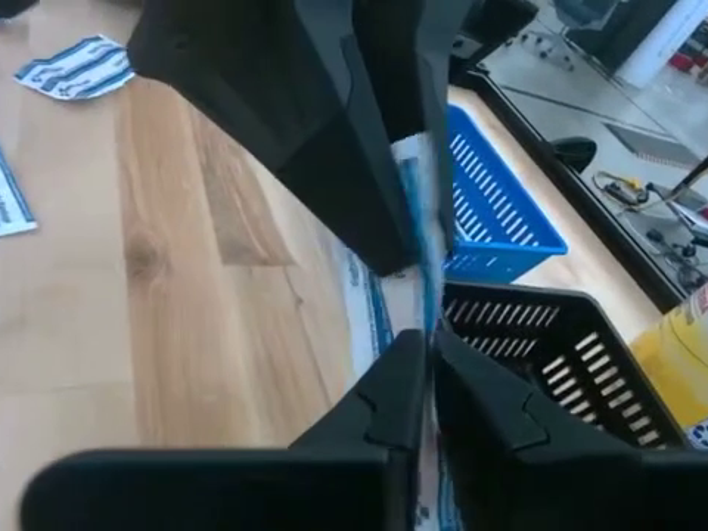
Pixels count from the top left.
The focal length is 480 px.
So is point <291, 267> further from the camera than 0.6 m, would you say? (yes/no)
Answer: no
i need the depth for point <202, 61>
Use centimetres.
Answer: 10.6 cm
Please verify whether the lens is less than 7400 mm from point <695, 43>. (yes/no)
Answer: yes
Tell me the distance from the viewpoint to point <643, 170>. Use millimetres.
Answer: 3149 mm
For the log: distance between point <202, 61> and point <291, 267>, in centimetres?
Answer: 15.8 cm
